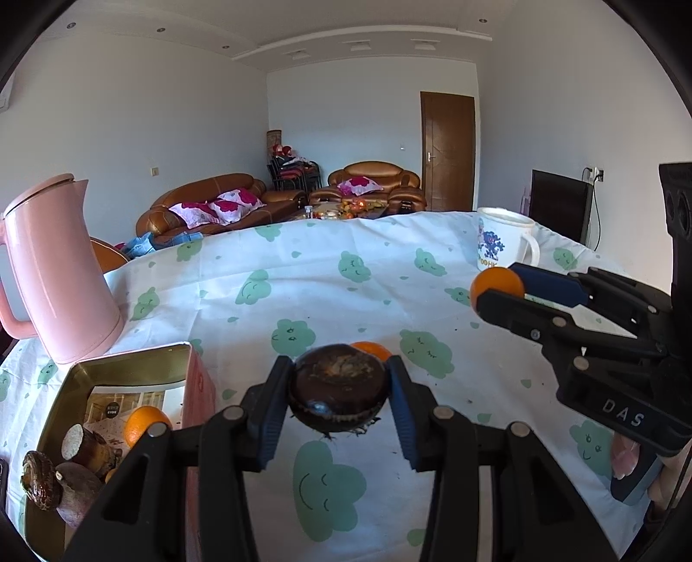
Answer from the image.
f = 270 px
Query: How far does the spot at 429,100 lie from the point of view of this shot?
Result: From where the picture was taken, the spot at 429,100 is about 3101 millimeters away.
Query: How far is the spot at 347,288 from the spot at 212,140?
Result: From the spot at 347,288 to the spot at 212,140 it is 3554 millimeters.
Query: How distant is the spot at 344,108 from the spot at 429,100?
Result: The distance from the spot at 429,100 to the spot at 344,108 is 1368 millimeters.
Query: Depth order question: does the spot at 383,508 come after the spot at 344,108 going away from the camera? Answer yes or no.
Result: no
Query: Tell me the distance from the camera to the spot at 278,407.
Result: Along the camera's viewing axis, the spot at 278,407 is 87 millimeters out.
Query: The spot at 212,140 closer than the spot at 347,288? Answer yes or no.
Result: no
Query: Find the distance between the spot at 326,277 and the camera.
Result: From where the picture was taken, the spot at 326,277 is about 366 millimeters away.
